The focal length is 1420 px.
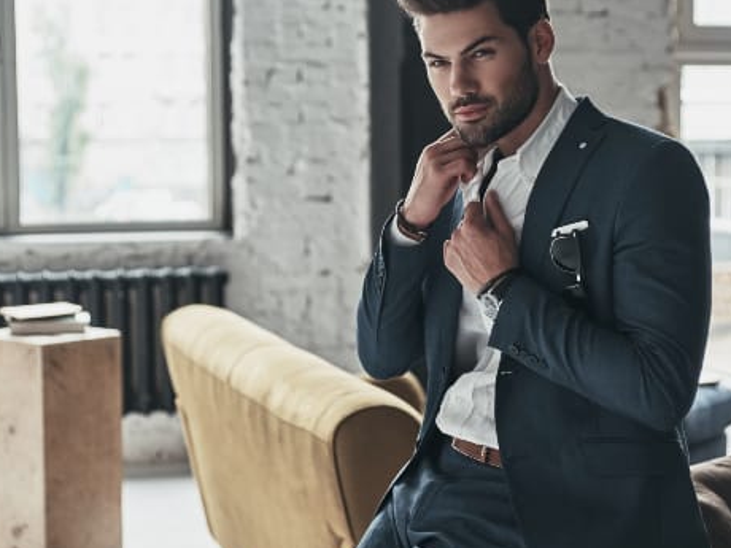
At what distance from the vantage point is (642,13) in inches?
252

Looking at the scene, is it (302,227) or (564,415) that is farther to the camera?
(302,227)

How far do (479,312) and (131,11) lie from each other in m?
4.59

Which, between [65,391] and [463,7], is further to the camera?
[65,391]

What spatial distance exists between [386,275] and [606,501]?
47cm

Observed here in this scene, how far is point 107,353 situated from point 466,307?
8.89 feet

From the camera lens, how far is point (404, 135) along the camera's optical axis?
16.6 ft

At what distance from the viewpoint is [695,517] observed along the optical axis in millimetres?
1725

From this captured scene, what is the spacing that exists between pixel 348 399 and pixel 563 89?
116 cm

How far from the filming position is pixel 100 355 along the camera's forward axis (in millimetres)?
4402

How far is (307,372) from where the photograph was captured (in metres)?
3.19

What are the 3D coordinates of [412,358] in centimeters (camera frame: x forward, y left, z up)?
(203, -7, -12)

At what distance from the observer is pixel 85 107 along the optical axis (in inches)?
241

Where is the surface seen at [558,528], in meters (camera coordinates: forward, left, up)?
(1.67, -0.23, -0.30)

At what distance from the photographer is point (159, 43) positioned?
6.18 meters

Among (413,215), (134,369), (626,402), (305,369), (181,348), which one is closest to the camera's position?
(626,402)

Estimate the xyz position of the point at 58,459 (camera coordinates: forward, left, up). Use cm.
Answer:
(427, 91, -55)

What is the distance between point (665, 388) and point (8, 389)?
10.2 feet

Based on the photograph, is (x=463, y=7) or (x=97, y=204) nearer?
(x=463, y=7)

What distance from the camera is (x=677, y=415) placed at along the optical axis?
5.35 ft

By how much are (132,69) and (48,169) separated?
56 cm

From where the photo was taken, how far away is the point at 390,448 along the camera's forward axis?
2789mm

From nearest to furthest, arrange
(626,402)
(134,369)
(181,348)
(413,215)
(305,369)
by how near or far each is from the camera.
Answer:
(626,402), (413,215), (305,369), (181,348), (134,369)
